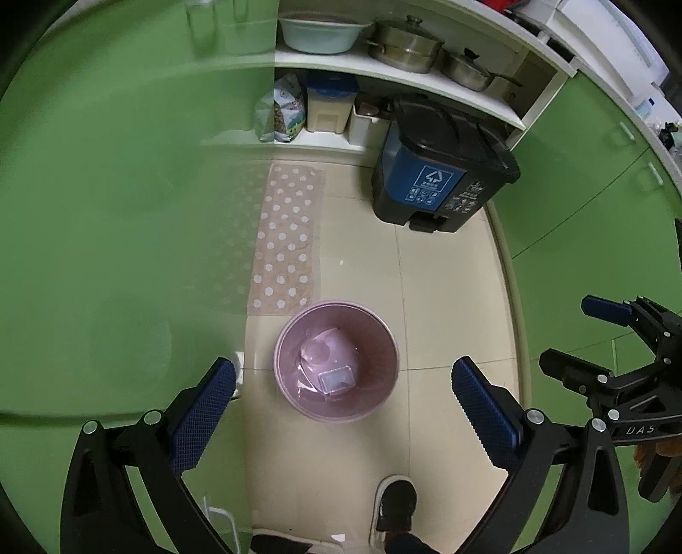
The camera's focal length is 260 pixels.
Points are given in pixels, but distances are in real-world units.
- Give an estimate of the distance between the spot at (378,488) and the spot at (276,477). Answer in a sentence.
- As the crow flies, the spot at (378,488) to the spot at (276,477) is 28.7 centimetres.
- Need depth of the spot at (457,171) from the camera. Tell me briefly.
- The camera depth at the spot at (457,171) is 61.3 centimetres.
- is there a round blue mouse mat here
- no
